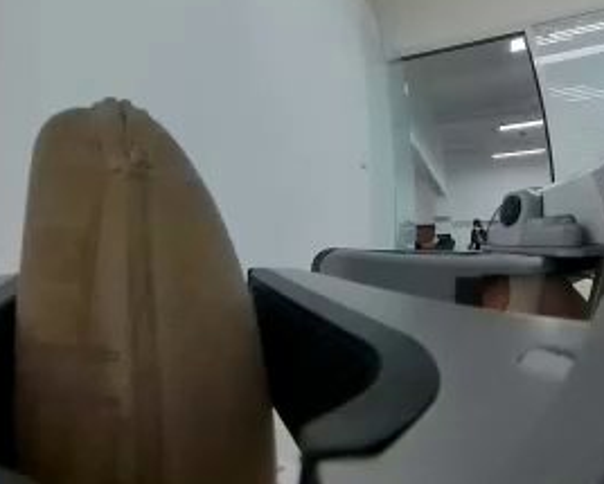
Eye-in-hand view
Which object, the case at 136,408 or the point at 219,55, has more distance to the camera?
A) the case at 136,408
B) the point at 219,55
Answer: B
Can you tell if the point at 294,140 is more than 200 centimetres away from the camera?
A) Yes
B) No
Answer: B
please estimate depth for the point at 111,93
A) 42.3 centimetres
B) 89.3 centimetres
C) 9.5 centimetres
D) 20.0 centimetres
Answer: A
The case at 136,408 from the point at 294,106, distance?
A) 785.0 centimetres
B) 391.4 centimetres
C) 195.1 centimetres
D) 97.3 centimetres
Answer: D
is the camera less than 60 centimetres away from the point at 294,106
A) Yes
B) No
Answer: B
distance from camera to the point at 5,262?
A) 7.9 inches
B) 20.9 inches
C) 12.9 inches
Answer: C
